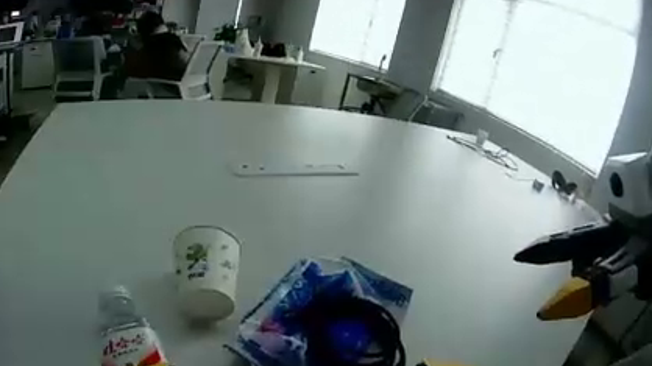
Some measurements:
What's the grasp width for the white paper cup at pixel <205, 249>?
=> Something like 6 cm.
